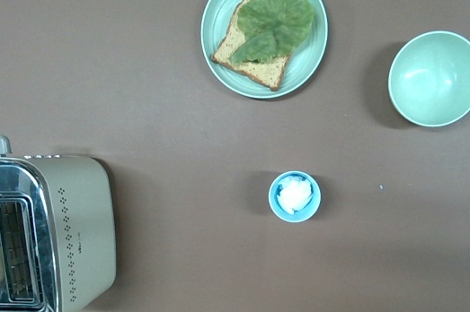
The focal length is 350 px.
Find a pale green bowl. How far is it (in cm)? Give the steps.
Location: (436, 73)
Endpoints: (436, 31), (436, 125)
Size in the image = 125 - 31 = 94 px
True size ≈ 13.8 cm
Distance from the camera = focal length · true size / size in the image = 350 · 13.8 / 94 = 51.4 cm
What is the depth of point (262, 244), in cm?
62.1
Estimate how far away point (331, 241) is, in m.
0.610
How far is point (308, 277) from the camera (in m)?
0.622
